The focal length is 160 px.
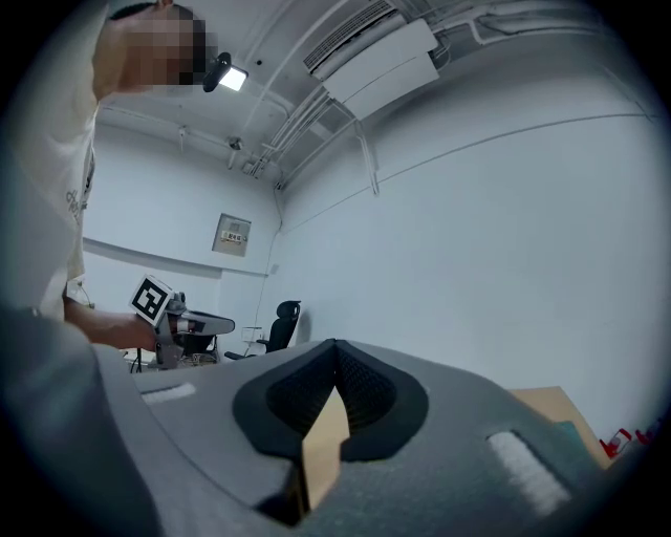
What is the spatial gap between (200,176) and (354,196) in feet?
6.95

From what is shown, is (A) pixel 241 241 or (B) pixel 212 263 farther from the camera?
(A) pixel 241 241

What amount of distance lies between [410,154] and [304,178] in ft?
5.11

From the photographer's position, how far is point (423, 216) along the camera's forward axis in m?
0.88

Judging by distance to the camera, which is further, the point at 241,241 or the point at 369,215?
the point at 241,241

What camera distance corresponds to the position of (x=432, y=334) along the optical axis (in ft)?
2.39

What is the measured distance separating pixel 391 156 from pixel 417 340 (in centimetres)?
134.1

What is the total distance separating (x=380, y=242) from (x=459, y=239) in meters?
0.50

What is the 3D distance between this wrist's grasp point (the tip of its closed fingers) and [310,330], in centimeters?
144.8

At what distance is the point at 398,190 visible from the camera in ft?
3.36

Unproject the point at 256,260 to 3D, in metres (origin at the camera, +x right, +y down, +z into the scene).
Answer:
(-1.109, -0.066, 2.116)

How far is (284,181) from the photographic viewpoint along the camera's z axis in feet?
7.63

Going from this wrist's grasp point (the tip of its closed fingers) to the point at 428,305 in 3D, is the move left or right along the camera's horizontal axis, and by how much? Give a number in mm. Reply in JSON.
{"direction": "right", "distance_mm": 510}

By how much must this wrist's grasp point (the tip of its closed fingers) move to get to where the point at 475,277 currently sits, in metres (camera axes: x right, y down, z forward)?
(0.691, 0.006, 0.522)

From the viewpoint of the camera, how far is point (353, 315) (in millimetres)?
1120

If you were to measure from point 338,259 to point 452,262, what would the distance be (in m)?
0.85

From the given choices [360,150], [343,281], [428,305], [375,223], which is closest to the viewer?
[428,305]

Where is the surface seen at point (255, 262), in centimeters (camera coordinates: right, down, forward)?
(-112.1, -3.6, 210.8)

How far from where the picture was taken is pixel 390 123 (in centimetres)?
116.7

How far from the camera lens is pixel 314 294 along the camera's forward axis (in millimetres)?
1480

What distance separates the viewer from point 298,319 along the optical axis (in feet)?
5.23

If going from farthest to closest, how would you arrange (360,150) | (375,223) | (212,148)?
(212,148), (360,150), (375,223)

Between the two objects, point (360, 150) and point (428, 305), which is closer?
point (428, 305)

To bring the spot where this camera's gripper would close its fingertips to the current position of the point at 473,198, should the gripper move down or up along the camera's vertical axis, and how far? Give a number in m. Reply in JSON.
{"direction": "up", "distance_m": 0.415}

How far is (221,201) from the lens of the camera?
184.0 cm

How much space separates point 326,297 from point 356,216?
2.384ft

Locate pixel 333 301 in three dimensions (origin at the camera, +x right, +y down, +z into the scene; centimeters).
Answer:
(-0.9, 29.6, 128.3)
